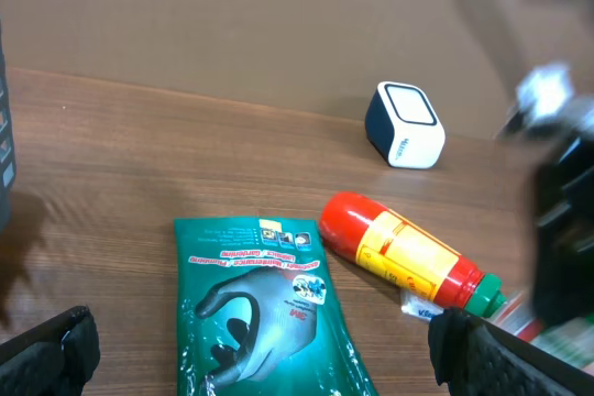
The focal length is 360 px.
approach-axis distance from the gripper tips to the glove packet at (x=266, y=345): 104 millimeters
the printed label at (x=402, y=253) side-to-side offset from the fingertips: Right: 109 millimeters
lateral gap from the jaws to the glove packet at (x=266, y=345): Left: 2 millimeters
